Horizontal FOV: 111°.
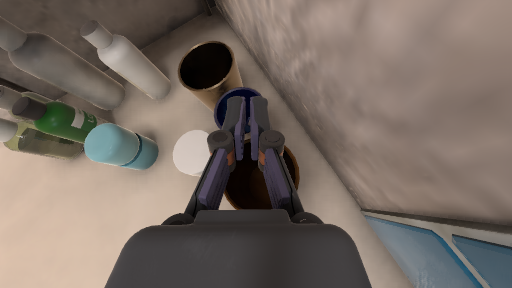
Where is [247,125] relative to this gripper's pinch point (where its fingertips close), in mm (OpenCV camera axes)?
(0, 4, -3)

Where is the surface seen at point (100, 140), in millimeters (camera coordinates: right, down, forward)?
(-168, -4, 194)

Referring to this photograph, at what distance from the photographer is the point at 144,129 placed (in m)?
0.27

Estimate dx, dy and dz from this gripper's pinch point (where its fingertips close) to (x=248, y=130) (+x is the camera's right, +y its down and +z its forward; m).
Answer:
(0.001, 0.008, -0.003)

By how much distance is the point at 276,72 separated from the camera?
0.702 ft

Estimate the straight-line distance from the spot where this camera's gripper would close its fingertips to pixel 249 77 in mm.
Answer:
151

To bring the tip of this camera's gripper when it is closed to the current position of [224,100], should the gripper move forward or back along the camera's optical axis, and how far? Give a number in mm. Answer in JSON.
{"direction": "forward", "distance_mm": 55}

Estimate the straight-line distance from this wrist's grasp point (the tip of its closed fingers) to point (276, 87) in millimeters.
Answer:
135

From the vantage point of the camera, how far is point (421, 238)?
0.11m

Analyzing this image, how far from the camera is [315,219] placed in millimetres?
69

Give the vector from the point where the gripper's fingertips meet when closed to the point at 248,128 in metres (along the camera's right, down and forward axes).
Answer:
(0.001, 0.006, -0.003)

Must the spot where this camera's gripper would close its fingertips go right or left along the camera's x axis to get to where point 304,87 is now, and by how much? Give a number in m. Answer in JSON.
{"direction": "right", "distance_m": 0.050}

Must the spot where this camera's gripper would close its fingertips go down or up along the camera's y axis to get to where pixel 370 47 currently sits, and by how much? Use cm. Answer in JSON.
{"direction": "up", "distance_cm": 2.3}

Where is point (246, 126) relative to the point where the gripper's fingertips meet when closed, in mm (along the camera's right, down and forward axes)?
(-1, 5, -4)

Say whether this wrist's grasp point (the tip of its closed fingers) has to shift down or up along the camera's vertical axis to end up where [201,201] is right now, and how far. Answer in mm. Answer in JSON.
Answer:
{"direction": "down", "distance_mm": 43}

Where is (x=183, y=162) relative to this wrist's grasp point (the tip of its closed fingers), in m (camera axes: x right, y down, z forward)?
(-0.066, 0.036, 0.044)

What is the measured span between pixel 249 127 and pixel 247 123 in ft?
0.04

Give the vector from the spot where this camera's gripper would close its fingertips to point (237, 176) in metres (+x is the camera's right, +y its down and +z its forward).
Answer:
(-0.012, 0.050, 0.043)
